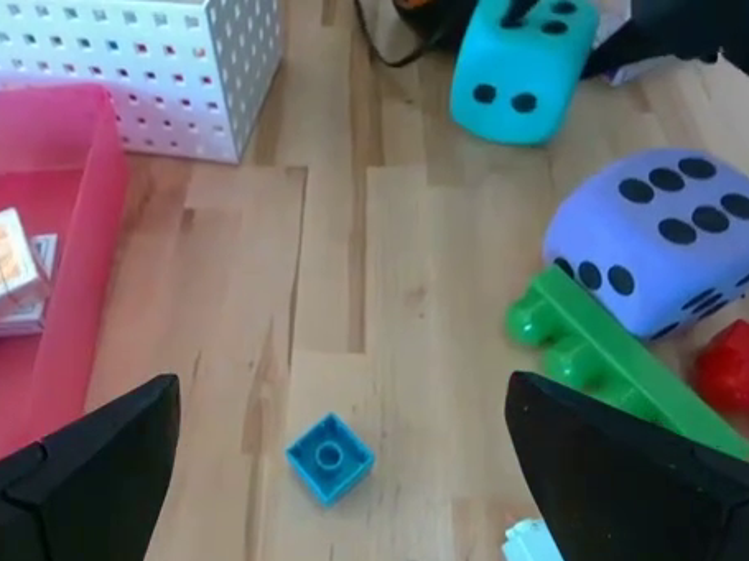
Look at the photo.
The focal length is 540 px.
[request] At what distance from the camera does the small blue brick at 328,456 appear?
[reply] It's roughly 269 mm from the lens.
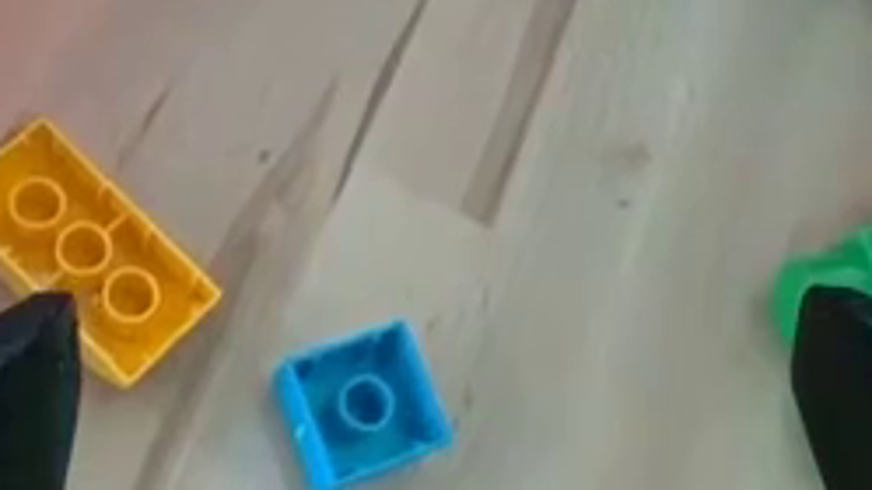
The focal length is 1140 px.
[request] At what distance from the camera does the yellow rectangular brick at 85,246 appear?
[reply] It's roughly 278 mm from the lens.
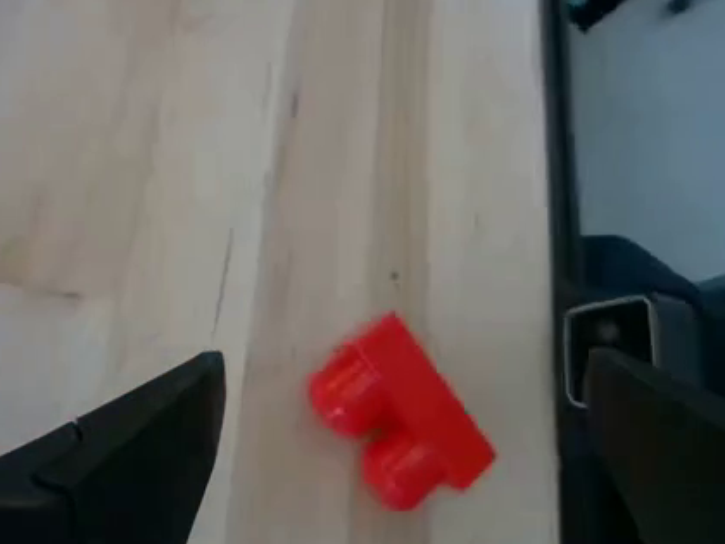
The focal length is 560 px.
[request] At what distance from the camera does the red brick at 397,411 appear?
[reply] It's roughly 186 mm from the lens.
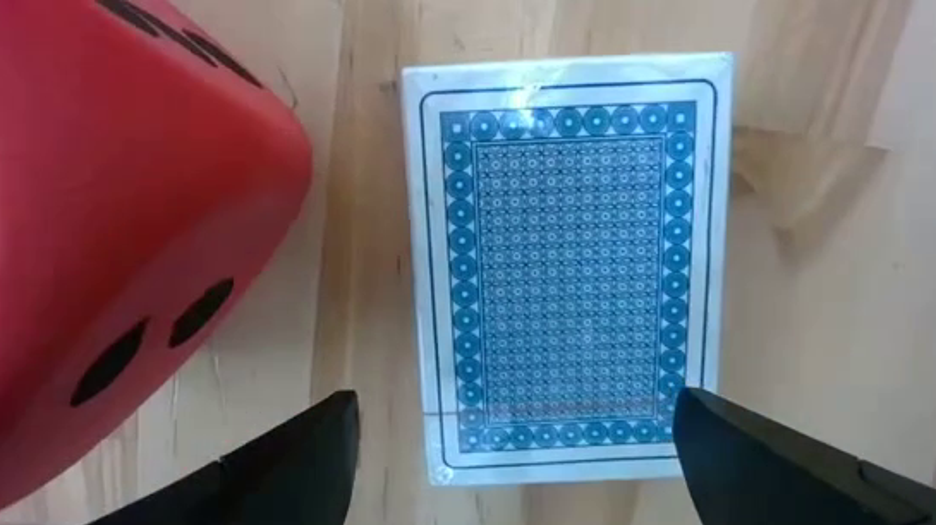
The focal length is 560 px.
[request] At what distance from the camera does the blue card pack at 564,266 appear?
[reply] It's roughly 117 mm from the lens.
